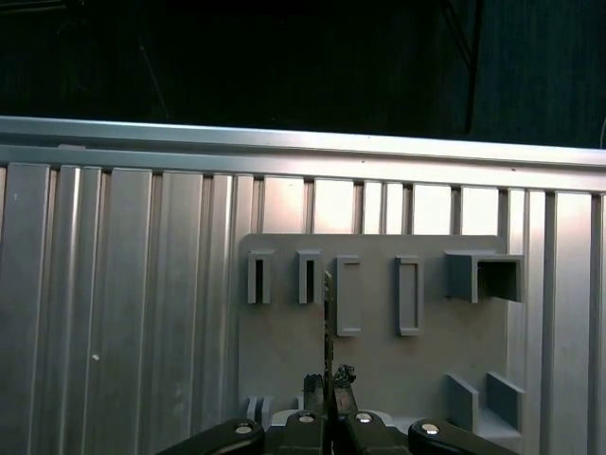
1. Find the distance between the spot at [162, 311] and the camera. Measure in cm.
It's about 28.5 cm away.
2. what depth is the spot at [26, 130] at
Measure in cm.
Approximately 28.2 cm.
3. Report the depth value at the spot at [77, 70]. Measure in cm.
109.1 cm.
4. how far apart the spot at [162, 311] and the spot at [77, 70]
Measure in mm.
Roughly 1115 mm in a straight line.
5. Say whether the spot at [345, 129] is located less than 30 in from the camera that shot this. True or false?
False.
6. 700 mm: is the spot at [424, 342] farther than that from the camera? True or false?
False.
